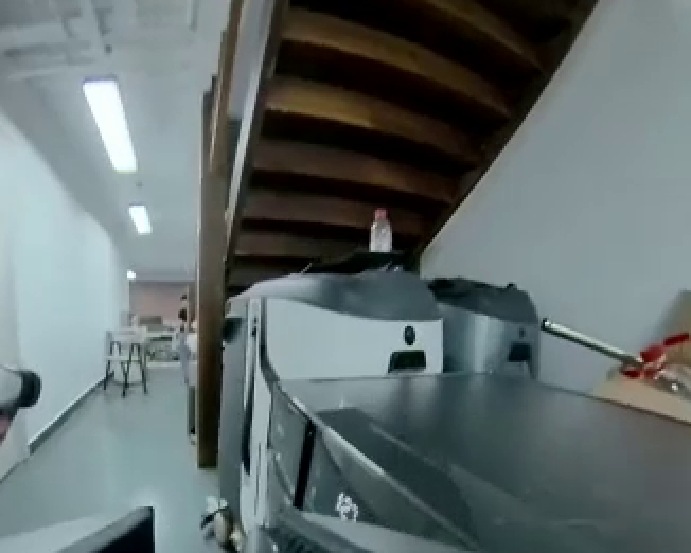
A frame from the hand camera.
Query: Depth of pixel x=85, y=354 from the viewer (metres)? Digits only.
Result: 2.34
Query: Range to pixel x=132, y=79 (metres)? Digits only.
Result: 1.70
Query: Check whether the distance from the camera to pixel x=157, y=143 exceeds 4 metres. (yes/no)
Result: no
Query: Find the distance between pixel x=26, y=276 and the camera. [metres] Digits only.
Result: 1.34
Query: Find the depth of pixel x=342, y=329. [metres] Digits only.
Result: 0.77
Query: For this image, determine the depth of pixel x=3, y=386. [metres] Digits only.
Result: 0.10
